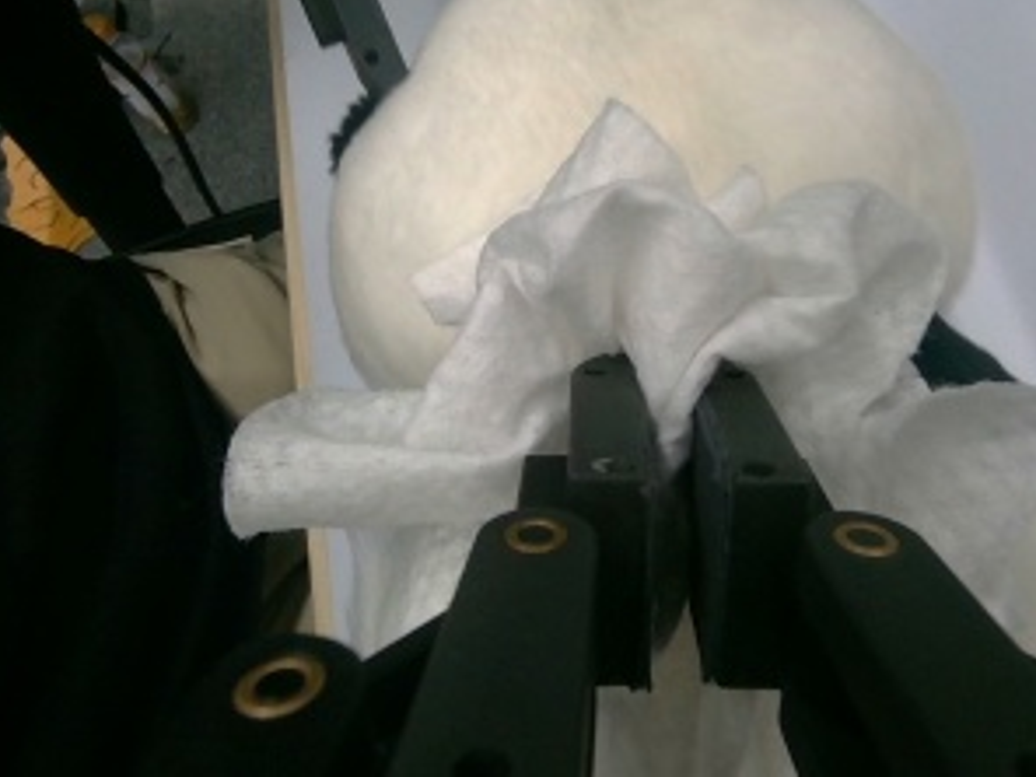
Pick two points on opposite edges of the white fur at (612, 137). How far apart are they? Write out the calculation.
Real size ≈ 12.9 cm
Endpoints: (336, 187), (932, 81)
Size in pixels = √((932 - 336)² + (187 - 81)²) = 605 px
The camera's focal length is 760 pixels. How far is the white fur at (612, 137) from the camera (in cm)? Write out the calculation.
Distance from the camera = focal length × real size / size in pixels = 760 × 12.9 / 605 = 16.2 cm
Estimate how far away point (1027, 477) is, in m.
0.10
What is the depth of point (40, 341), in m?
0.30
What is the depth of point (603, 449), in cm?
8.0
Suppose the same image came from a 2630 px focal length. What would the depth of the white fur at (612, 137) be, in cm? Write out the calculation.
Distance from the camera = focal length × real size / size in pixels = 2630 × 12.9 / 605 = 56.1 cm
